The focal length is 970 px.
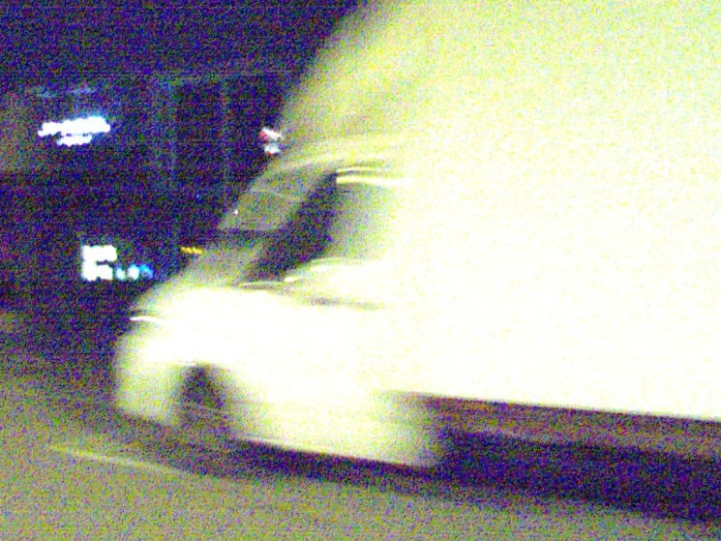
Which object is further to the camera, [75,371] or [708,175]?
[75,371]

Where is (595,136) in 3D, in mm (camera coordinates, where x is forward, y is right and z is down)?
(5083, 1119, -645)

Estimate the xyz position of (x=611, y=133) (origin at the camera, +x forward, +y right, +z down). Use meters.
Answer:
(5.07, 1.19, -0.66)

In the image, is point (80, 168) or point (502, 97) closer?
point (502, 97)

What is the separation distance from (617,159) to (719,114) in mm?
470

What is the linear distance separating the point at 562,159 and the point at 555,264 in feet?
1.72

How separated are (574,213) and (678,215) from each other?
466 mm

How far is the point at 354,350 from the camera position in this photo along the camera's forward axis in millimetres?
5922

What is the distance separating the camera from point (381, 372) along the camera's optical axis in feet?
19.1

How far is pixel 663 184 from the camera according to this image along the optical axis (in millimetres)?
4970

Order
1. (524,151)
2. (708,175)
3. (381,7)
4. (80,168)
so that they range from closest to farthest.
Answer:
(708,175), (524,151), (381,7), (80,168)

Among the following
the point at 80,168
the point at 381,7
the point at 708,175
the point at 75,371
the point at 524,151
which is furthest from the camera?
the point at 80,168

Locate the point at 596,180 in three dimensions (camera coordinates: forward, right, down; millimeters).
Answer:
(5125, 1130, -442)

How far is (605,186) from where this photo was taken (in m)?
5.11

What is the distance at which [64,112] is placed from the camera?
31193 millimetres

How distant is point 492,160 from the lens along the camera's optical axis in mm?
5380

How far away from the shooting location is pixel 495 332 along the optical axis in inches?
210

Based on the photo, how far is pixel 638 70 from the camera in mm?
4994

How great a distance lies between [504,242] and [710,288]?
3.21ft

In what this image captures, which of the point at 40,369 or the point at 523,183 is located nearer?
the point at 523,183

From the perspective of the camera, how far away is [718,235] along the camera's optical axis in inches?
191

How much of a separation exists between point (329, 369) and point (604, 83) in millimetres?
2213

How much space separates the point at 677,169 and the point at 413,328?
1.55 metres
